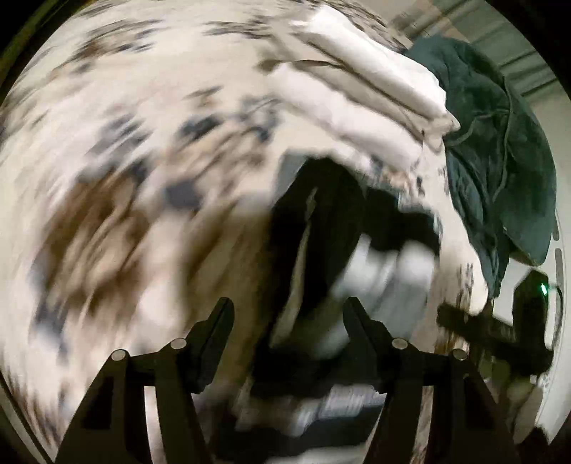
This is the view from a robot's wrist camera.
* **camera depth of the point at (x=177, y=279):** 215 millimetres
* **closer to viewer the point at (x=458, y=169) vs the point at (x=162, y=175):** the point at (x=162, y=175)
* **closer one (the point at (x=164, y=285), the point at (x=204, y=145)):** the point at (x=164, y=285)
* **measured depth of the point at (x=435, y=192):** 364 millimetres
